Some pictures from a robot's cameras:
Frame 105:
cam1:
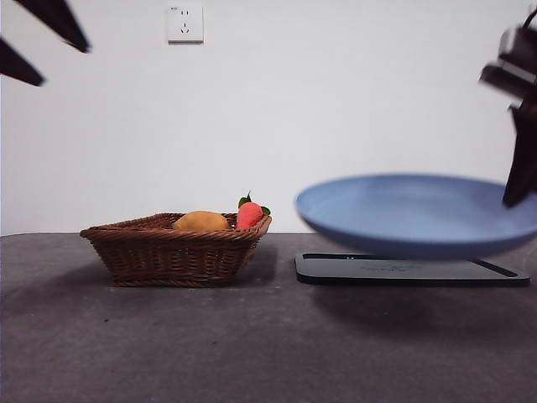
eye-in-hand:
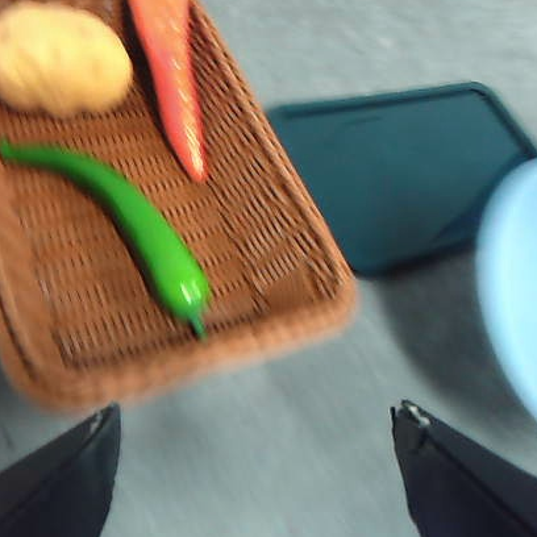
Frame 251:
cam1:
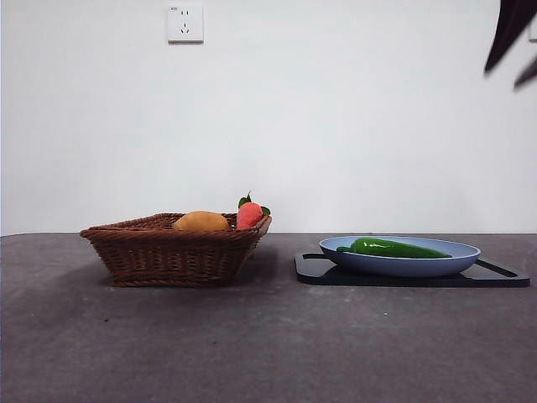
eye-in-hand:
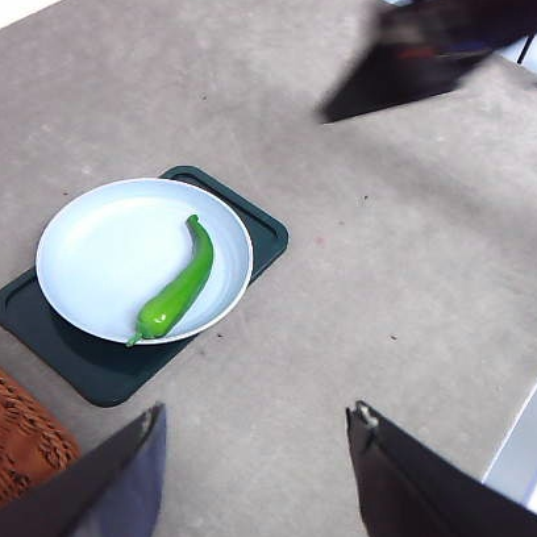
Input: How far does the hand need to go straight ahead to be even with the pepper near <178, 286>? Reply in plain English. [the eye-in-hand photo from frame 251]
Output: The along-axis distance from the fingertips to the pepper near <178, 286> works out to 410 mm.
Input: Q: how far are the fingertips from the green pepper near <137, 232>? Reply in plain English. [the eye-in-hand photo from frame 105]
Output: The straight-line distance between the gripper tips and the green pepper near <137, 232> is 238 mm.
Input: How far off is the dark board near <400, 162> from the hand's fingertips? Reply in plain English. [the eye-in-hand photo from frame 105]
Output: The distance from the fingertips to the dark board near <400, 162> is 420 mm.
